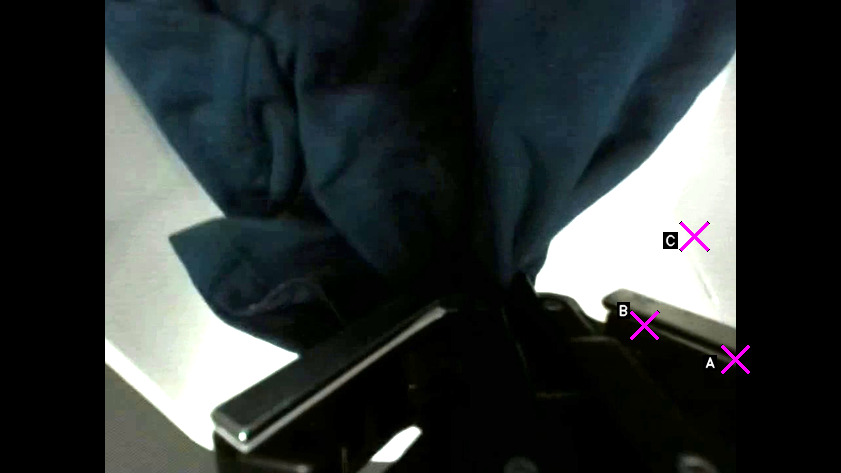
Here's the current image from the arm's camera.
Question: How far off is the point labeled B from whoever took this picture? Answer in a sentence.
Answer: Its depth is about 0.117 meters.

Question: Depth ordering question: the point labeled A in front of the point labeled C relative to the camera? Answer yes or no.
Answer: Yes

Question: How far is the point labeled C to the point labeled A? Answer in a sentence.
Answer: They're about 0.209 meters apart.

